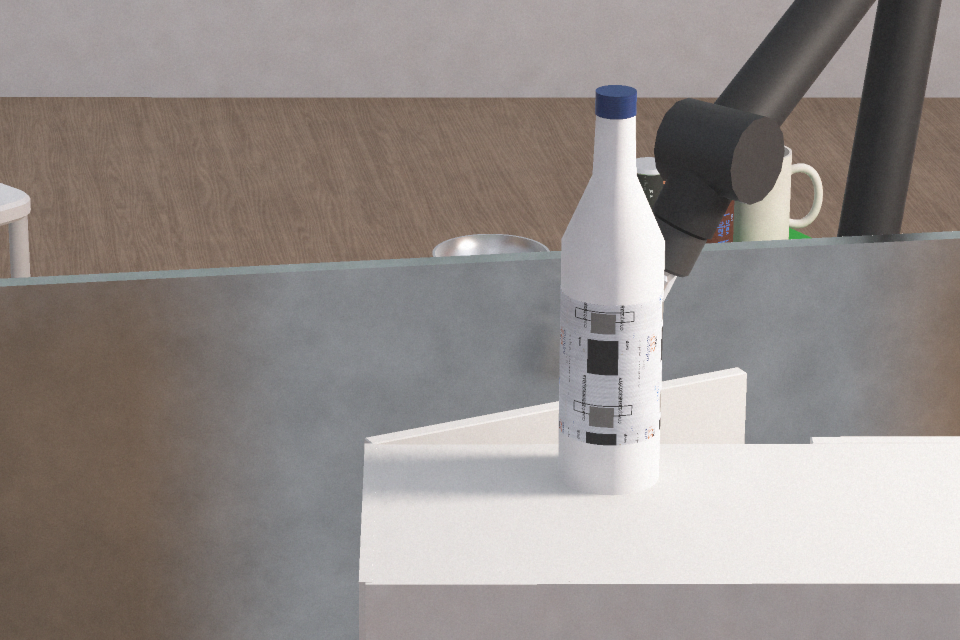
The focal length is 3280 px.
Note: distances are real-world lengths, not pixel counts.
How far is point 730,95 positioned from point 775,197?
2.875ft

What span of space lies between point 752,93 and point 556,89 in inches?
156.83

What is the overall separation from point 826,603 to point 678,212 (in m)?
0.569

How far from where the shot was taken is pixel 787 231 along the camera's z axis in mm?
3705

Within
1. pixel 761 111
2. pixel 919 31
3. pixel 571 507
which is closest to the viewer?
pixel 571 507

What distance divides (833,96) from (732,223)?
324.1 centimetres

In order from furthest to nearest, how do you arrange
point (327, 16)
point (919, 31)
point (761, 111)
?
point (327, 16)
point (919, 31)
point (761, 111)

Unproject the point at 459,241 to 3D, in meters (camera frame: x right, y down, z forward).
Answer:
(-0.023, -0.087, 3.644)

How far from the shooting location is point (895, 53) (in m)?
3.067

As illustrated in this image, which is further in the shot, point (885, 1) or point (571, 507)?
point (885, 1)

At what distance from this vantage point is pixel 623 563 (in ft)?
7.612

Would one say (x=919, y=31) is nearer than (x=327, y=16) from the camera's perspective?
Yes

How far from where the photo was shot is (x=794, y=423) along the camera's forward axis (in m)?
2.970

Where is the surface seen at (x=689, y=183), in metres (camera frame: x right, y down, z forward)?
(0.177, -0.116, 2.776)

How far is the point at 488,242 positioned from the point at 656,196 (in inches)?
8.34

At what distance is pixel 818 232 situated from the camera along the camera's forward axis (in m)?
5.991

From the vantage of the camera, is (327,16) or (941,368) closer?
(941,368)

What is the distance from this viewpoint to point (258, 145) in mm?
6465

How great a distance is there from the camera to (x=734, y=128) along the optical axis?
275.1cm

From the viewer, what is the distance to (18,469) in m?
2.864

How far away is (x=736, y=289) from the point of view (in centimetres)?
291.4

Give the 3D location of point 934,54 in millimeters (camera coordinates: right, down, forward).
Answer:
(938, -548, 6764)

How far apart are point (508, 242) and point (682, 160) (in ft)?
2.913
